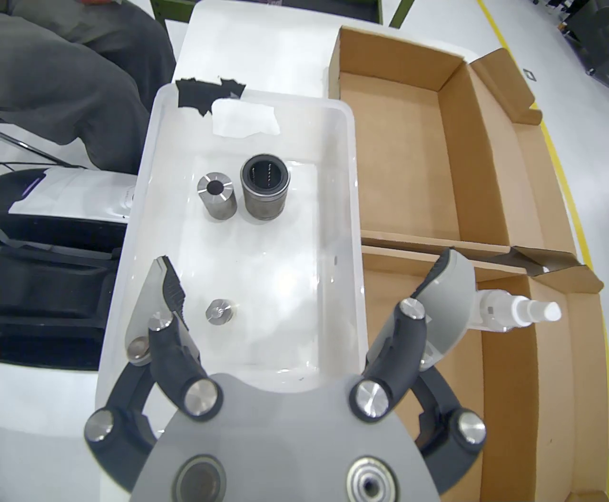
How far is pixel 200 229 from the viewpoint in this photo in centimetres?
28.3

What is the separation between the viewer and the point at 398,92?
0.380 m

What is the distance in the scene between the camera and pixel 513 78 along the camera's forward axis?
1.149 feet

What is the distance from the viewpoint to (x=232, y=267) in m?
0.277

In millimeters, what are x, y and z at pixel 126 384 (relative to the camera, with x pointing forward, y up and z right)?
(75, -50, -59)

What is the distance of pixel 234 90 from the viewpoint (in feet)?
0.728

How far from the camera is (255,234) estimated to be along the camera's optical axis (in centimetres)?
29.1

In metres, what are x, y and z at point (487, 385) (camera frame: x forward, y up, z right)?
(0.269, -0.185, 0.247)

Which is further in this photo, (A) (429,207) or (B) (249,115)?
(A) (429,207)

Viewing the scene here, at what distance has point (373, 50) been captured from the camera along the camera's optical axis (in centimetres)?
33.8

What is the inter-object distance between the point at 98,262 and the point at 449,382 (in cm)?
75.1

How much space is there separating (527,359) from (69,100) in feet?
2.787

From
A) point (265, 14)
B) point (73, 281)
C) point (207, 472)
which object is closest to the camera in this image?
point (207, 472)

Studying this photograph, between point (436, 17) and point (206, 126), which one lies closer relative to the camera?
point (206, 126)

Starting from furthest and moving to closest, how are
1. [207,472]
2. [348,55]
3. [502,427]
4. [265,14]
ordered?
1. [265,14]
2. [348,55]
3. [502,427]
4. [207,472]

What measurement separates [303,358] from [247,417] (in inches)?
9.02

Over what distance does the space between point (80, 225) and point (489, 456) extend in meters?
0.825

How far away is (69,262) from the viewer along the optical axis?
1.692ft

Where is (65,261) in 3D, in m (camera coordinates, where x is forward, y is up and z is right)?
(0.513, -0.046, -0.547)

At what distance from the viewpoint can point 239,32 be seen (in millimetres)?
379

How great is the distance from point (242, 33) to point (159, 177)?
34.2 centimetres

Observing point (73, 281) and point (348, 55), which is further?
point (73, 281)

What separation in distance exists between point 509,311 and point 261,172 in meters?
0.275
